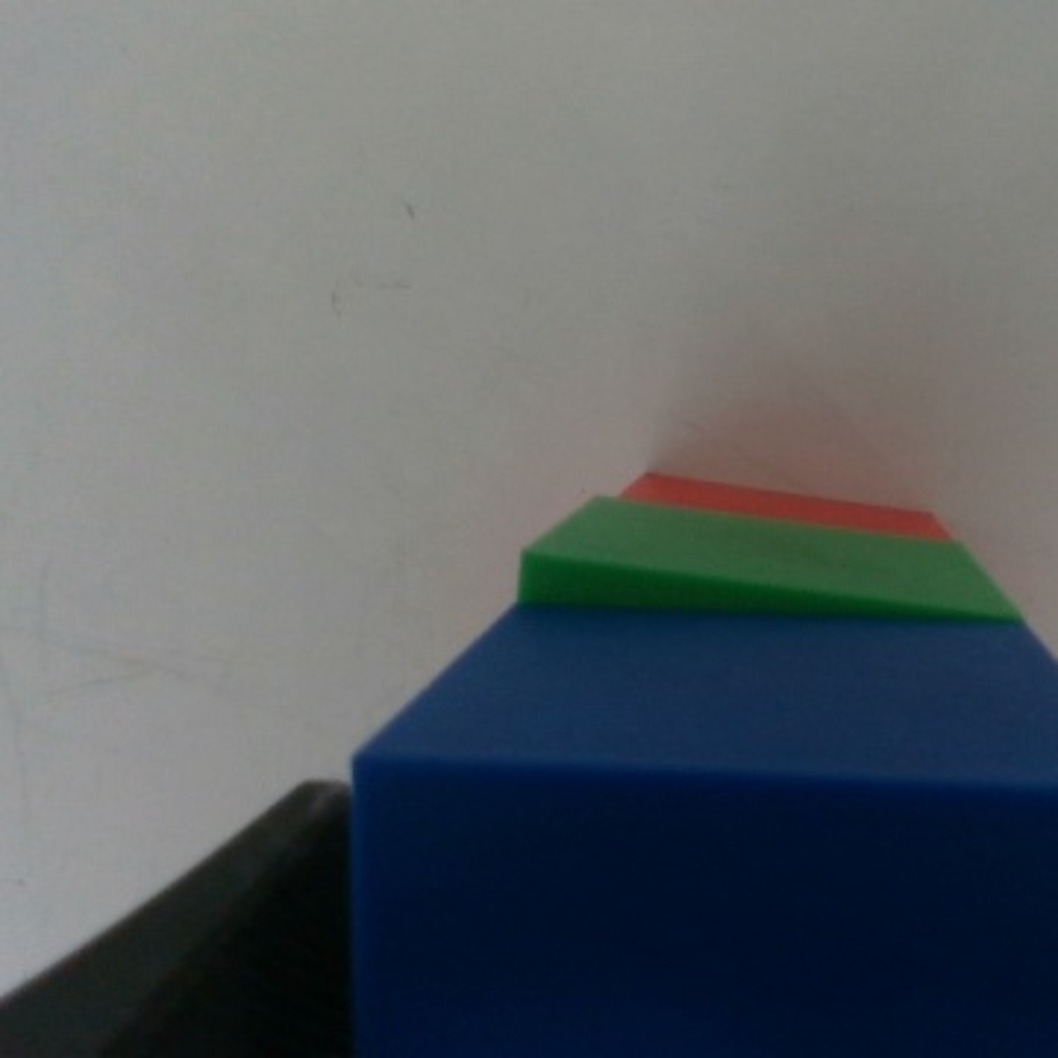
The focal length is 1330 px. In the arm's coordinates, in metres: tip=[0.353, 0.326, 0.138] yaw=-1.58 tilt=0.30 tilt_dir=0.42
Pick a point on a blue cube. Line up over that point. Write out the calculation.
Blue cube: pixel (753, 853)
Going straight down, the gripper lands at: (756, 880)
Error right in the picture ≈ 0.001 m
Error up in the picture ≈ 0.010 m
Picture right, in the arm's axes = (cos(yaw), sin(yaw)) = (cos(-1.58), sin(-1.58)) = (-0.009, -1.000)
Picture up, in the arm's axes = (-sin(yaw), cos(yaw)) = (1.000, -0.009)
Move = error right * picture right + error up * picture up = 0.001 * (-0.009, -1.000) + 0.010 * (1.000, -0.009) = (0.010, -0.001) m
Target = tip + move = (0.353, 0.326) + (0.010, -0.001) = (0.363, 0.325) m
Distance to move = sqrt(0.010^2 + (-0.001)^2) = 0.010 m
Already lined up (within 0.02 m)? 0.010 < 0.02, so yes
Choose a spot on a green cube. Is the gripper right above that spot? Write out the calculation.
Green cube: pixel (768, 565)
Going straight down, the gripper lands at: (756, 880)
Error right in the picture ≈ -0.002 m
Error up in the picture ≈ 0.023 m
Picture right, in the arm's axes = (cos(yaw), sin(yaw)) = (cos(-1.58), sin(-1.58)) = (-0.009, -1.000)
Picture up, in the arm's axes = (-sin(yaw), cos(yaw)) = (1.000, -0.009)
Move = error right * picture right + error up * picture up = -0.002 * (-0.009, -1.000) + 0.023 * (1.000, -0.009) = (0.023, 0.002) m
Target = tip + move = (0.353, 0.326) + (0.023, 0.002) = (0.376, 0.328) m
Distance to move = sqrt(0.023^2 + 0.002^2) = 0.023 m
Lined up (within 0.02 m)? 0.023 >= 0.02, so no
